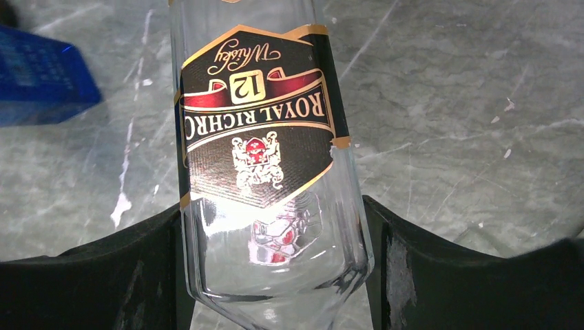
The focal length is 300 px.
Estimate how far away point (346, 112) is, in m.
0.263
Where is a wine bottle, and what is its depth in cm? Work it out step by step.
Position in the image: (278, 259)
Endpoints: (178, 169), (352, 158)
Size in pixels = √((352 − 178)² + (169 − 158)²) = 174 px
Physical size ≈ 6.1 cm
Distance from the camera = focal length × physical size / size in pixels = 300 × 6.1 / 174 = 10.5 cm
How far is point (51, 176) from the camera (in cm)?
30.3
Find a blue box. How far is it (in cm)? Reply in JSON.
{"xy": [49, 91], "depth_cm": 23.2}
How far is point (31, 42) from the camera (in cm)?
23.1
